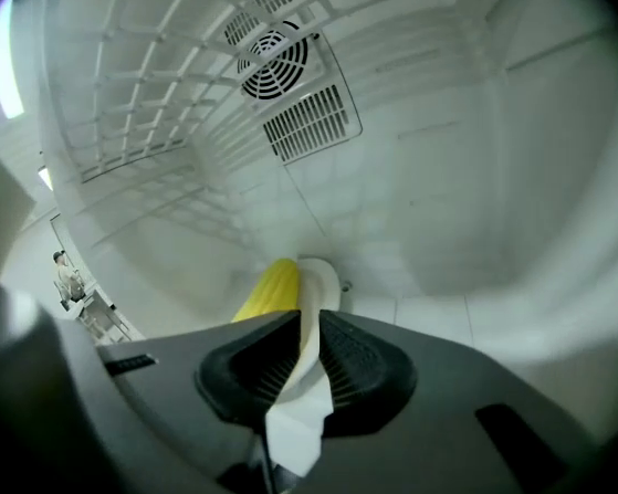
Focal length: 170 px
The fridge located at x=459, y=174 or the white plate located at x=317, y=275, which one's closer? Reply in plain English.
The fridge is closest.
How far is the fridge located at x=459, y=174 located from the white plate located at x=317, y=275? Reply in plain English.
~18.2 centimeters
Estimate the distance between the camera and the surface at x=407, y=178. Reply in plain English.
Somewhere near 12.7 centimeters.
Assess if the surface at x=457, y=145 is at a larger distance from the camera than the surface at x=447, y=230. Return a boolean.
False
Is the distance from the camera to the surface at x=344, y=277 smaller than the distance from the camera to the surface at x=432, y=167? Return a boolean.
False
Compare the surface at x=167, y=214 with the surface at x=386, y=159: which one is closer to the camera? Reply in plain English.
Looks like the surface at x=386, y=159.
